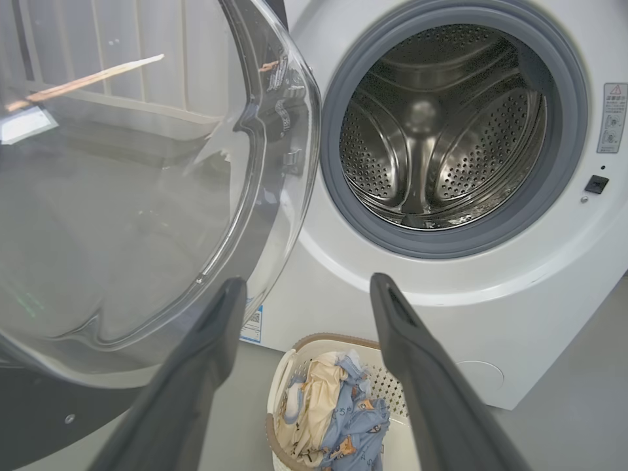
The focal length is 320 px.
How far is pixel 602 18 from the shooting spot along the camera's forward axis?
12.31 inches

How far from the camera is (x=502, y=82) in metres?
0.619

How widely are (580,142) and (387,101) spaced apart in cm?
37.4

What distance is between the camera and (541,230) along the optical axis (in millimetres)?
440

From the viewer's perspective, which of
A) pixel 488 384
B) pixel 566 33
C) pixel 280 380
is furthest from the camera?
pixel 488 384

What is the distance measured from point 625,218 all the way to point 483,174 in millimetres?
364

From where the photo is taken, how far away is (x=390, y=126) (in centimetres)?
70.1

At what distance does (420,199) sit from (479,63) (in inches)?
12.52

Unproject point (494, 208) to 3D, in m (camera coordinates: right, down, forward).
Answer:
(0.266, -0.040, 0.474)

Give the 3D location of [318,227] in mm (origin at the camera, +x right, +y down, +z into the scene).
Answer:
(6, -13, 507)

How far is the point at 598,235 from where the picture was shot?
0.412m

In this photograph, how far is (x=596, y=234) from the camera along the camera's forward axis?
413 mm

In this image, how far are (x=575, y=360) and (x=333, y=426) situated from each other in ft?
2.251

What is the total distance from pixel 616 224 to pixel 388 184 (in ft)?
1.469

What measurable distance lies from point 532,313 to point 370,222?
280 mm

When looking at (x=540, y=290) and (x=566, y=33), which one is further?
(x=540, y=290)

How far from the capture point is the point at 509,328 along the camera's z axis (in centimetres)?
50.5

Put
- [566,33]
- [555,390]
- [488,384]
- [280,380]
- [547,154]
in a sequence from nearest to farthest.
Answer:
[566,33], [547,154], [280,380], [488,384], [555,390]

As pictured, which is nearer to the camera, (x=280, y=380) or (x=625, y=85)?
(x=625, y=85)

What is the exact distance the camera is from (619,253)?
414mm

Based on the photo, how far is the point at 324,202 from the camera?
1.597ft

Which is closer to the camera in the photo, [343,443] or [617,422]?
[343,443]

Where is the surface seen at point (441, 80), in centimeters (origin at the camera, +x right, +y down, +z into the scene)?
(24.8, -30.1, 61.6)
